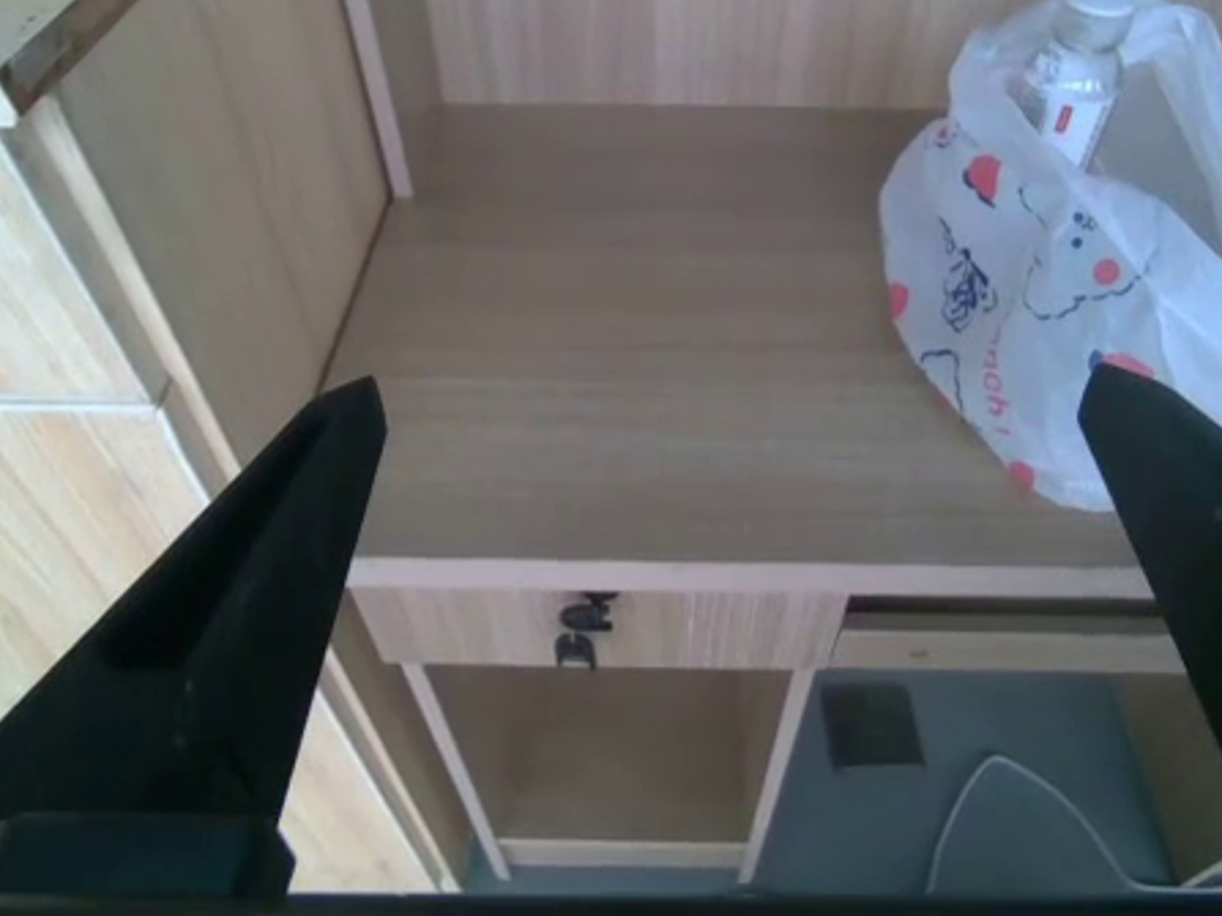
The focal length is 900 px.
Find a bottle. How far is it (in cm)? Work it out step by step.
Location: (1067, 80)
Edges: (1036, 51), (1117, 84)
Span in the image = sqrt((1117 - 1036)^2 + (84 - 51)^2) = 87 px
Actual span: about 5.4 cm
Distance = focal length * actual span / span in the image = 900 * 5.4 / 87 = 55.9 cm
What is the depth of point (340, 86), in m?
0.556
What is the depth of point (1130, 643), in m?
0.562
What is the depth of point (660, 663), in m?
0.563
